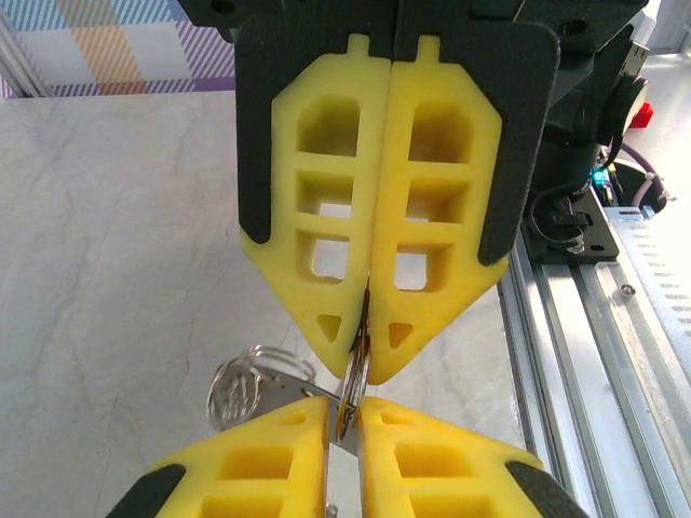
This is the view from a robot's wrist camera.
[request] Given 60 cm, is the point at [605, 101] nearer the camera than that?
[reply] yes
[request] Please tell me whether the point at [650, 449] or the point at [353, 281] is farther from the camera. Reply in plain English.
[reply] The point at [650, 449] is the farther one.
[request] From this vantage point, how far off is the point at [334, 94]? Reply in plain English.
[reply] It's 7.3 cm away.
[request] How far is the point at [405, 142] from me, looking through this camera? Reply in plain English.
[reply] 7.4 cm or so.
